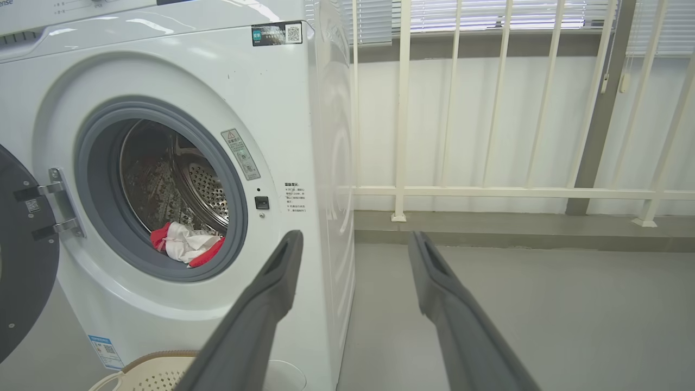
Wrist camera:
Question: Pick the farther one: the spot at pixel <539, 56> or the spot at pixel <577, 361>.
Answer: That's the spot at pixel <539, 56>.

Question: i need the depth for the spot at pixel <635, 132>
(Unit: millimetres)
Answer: Roughly 1026 millimeters from the viewpoint.

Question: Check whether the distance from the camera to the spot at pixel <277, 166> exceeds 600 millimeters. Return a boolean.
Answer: False

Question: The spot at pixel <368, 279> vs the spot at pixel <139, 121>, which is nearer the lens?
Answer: Pretty sure it's the spot at pixel <139, 121>.

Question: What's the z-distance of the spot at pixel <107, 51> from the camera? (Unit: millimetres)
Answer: Depth: 362 millimeters.

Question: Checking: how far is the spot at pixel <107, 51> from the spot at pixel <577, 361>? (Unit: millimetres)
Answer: Around 1080 millimeters.

